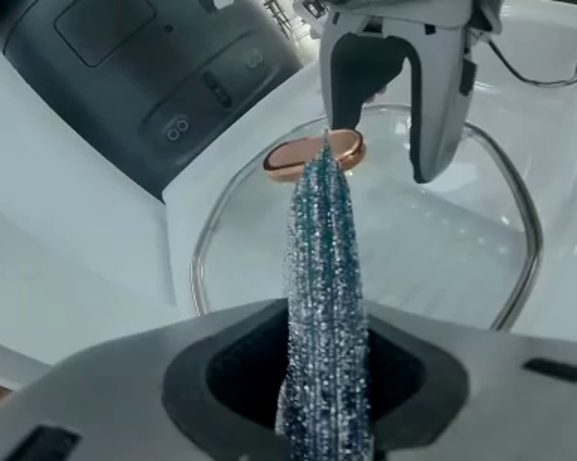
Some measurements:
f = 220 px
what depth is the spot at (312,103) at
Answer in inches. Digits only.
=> 12.3
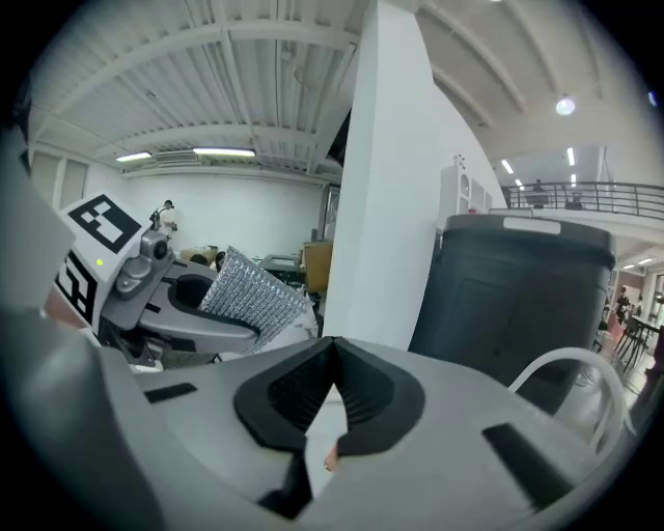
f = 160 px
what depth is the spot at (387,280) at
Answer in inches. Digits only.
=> 15.2
